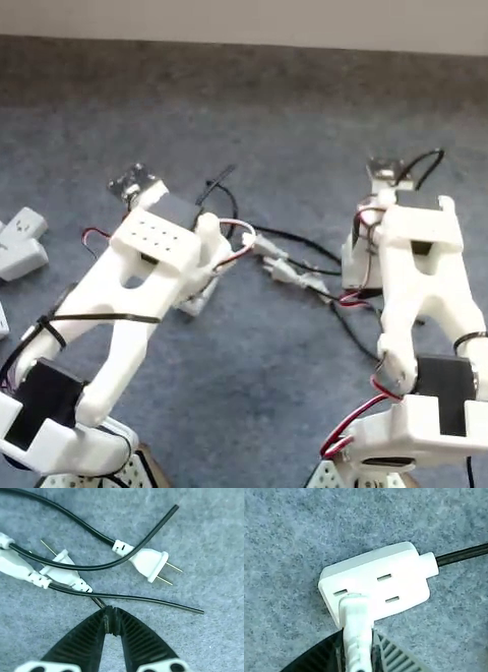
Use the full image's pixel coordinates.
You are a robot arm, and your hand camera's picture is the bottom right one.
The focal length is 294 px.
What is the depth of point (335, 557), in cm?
15.1
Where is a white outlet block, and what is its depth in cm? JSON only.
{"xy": [379, 583], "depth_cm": 14.1}
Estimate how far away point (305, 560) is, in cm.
15.0
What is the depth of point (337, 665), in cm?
11.5
